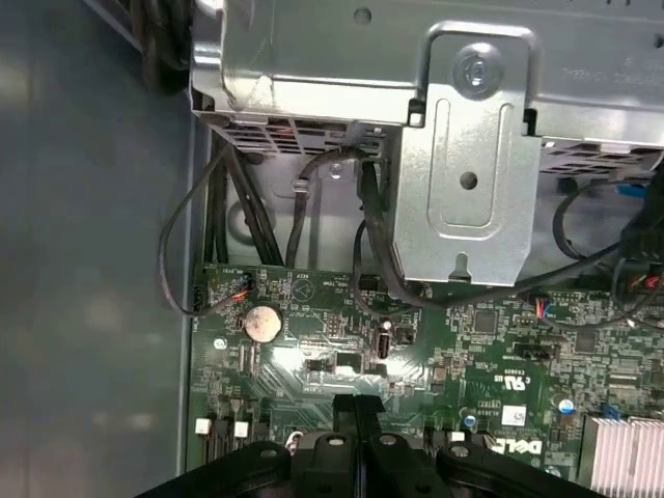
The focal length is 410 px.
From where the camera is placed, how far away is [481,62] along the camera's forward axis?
0.454 feet

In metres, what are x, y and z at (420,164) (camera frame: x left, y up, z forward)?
(-0.031, 0.031, 0.143)

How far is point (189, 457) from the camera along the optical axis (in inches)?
9.30

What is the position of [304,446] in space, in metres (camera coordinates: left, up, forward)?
(0.007, -0.052, 0.111)

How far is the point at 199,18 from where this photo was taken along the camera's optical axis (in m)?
0.13

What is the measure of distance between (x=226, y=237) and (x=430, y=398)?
0.15 metres

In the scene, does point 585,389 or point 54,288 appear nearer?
point 54,288

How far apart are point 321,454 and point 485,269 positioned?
8.5 cm

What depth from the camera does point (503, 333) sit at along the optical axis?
0.23 m

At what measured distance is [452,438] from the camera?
0.710ft

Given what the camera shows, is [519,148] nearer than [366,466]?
No

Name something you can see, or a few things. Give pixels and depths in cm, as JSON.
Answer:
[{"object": "motherboard", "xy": [446, 342], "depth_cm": 23.2}]

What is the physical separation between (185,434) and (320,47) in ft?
0.70

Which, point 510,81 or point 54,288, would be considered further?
point 510,81

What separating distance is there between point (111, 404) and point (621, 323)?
0.856 feet

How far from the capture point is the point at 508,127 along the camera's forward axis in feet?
0.46

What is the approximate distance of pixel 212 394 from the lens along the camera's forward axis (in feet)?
0.77

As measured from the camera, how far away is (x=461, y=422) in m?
0.23
